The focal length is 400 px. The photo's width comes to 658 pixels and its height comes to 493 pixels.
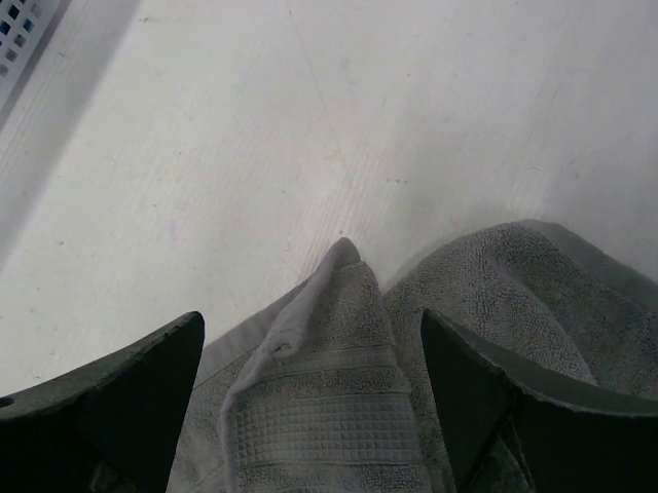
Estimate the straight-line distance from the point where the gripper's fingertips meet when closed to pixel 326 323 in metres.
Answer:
0.063

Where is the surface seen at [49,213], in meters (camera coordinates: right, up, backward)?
(-0.178, 0.023, -0.247)

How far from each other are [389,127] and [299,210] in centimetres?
7.2

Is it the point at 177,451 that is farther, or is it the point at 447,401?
the point at 177,451

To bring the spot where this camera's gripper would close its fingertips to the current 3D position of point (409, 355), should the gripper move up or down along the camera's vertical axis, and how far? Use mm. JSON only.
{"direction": "down", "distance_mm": 31}

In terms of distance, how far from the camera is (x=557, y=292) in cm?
21.5

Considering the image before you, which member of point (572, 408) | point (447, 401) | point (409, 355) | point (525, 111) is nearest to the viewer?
point (572, 408)

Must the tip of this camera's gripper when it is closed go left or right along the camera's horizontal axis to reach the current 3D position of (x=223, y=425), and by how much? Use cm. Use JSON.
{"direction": "left", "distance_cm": 5.0}

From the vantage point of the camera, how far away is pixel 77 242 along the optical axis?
244 mm

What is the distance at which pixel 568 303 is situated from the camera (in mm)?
217

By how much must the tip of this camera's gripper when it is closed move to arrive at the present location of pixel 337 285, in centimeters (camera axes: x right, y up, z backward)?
(0.9, 0.6, -6.5)

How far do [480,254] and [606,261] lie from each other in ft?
0.252

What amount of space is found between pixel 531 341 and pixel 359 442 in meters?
0.096

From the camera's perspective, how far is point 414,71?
0.241m

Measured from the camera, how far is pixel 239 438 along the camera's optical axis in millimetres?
201

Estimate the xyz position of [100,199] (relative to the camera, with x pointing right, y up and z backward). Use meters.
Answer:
(-0.146, 0.031, -0.246)

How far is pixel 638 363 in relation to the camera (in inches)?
8.38

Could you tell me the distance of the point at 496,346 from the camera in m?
0.105

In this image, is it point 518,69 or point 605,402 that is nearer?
point 605,402

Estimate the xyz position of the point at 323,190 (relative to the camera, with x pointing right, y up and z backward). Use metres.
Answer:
(-0.007, 0.035, -0.237)

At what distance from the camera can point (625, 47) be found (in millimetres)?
234

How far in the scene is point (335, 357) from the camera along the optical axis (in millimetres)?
204

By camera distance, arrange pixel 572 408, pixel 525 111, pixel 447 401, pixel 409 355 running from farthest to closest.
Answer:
pixel 525 111, pixel 409 355, pixel 447 401, pixel 572 408

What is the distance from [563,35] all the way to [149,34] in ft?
0.845

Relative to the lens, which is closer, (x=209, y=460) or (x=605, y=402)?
(x=605, y=402)

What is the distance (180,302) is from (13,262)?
11.0cm

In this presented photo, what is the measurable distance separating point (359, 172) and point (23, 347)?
0.749ft
